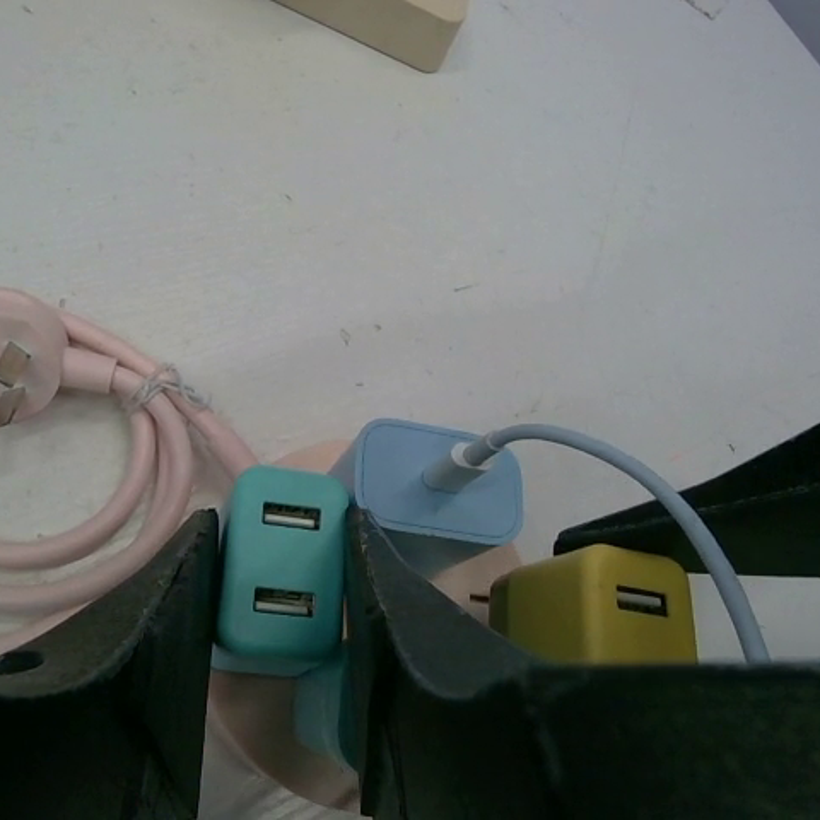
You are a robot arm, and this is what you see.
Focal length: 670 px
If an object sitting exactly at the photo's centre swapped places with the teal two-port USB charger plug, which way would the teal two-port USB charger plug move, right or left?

right

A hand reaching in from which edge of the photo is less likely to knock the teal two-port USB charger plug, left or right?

right

